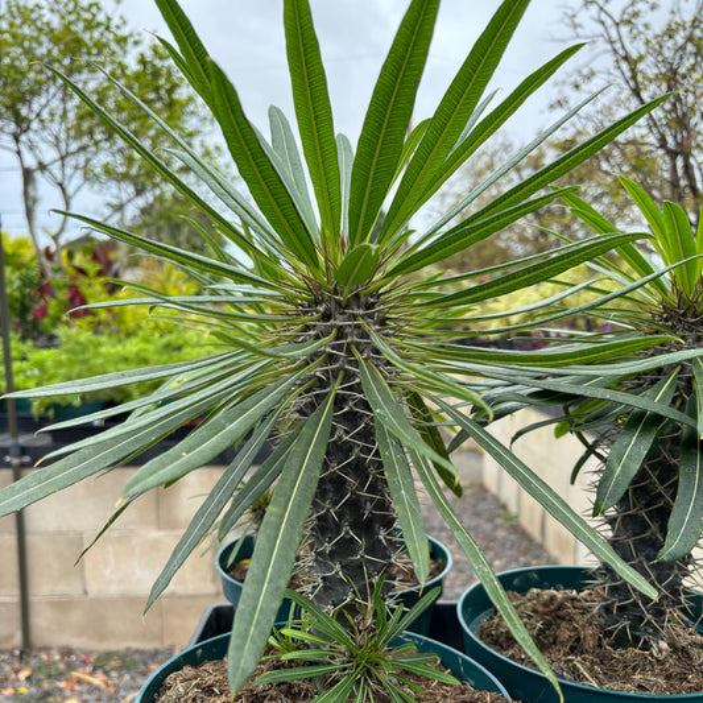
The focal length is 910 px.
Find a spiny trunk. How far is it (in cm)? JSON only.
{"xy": [350, 513], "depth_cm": 78.5}
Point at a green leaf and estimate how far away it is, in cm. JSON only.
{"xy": [278, 545], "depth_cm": 63.6}
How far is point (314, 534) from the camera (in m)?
0.803
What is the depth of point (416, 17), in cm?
62.8
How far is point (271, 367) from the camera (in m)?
0.784
